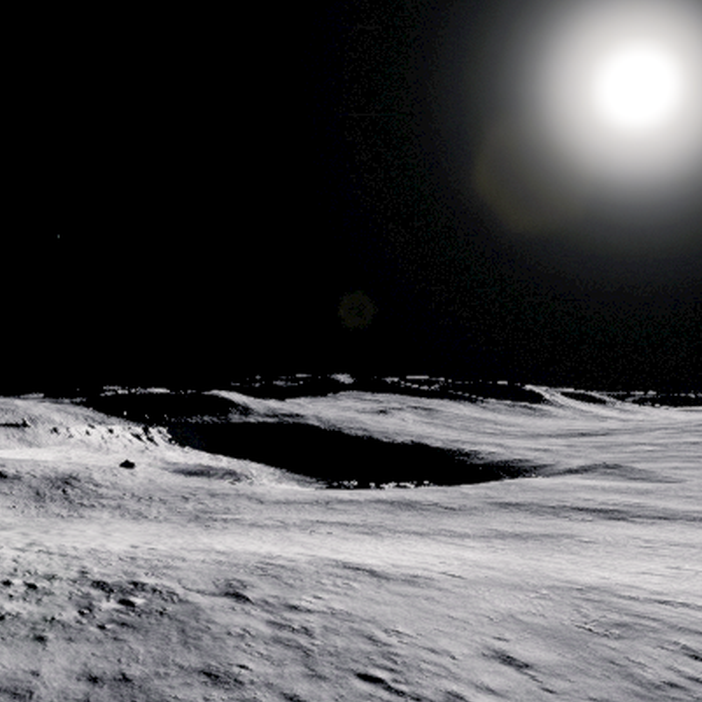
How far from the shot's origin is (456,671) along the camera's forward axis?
12.7 m

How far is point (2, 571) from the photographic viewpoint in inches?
704

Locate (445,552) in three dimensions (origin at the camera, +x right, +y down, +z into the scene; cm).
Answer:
(484, 1103, 3054)

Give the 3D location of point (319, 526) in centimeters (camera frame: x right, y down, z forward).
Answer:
(-259, 1336, 4133)

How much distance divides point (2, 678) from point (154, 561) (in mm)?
10967

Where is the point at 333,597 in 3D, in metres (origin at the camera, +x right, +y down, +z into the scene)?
(-0.65, 7.93, 17.48)

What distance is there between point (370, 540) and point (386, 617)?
19364 millimetres

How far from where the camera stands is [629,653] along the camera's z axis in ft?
47.5

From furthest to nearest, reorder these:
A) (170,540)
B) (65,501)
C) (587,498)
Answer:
(587,498)
(65,501)
(170,540)

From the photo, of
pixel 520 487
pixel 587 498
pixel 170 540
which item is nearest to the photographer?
pixel 170 540

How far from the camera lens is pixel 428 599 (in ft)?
59.4

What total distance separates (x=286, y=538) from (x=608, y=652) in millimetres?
22043

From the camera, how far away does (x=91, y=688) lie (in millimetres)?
10508

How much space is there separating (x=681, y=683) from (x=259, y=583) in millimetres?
11686

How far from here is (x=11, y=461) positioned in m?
70.6

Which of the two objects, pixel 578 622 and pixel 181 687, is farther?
pixel 578 622

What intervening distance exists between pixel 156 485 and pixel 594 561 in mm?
48832

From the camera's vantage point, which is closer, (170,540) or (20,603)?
(20,603)

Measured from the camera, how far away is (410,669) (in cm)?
1258

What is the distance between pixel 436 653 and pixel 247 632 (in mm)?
4713

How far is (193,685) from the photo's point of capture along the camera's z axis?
434 inches

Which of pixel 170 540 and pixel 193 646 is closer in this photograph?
pixel 193 646

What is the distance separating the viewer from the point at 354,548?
2982 centimetres
